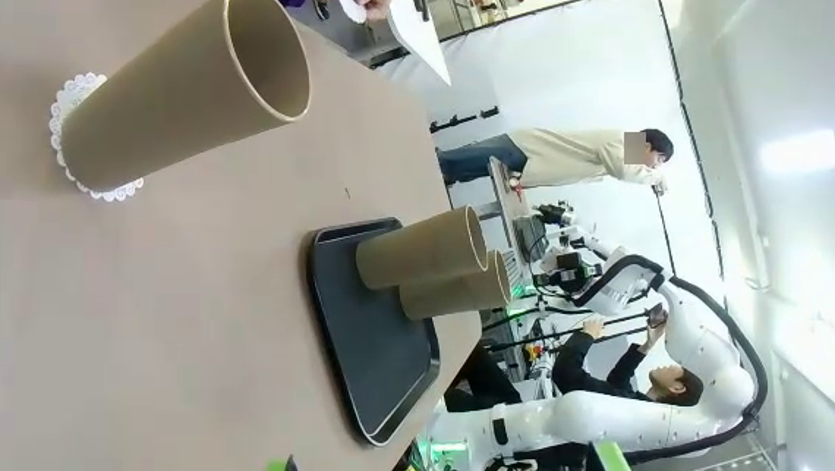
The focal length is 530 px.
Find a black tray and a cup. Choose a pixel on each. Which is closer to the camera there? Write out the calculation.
Black tray: at (386, 354), depth ≈ 70.1 cm
Cup: at (221, 79), depth ≈ 22.6 cm
Depths: 22.6 < 70.1
Answer: cup
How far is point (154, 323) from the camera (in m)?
0.33
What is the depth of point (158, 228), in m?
0.35
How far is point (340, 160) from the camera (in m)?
0.71
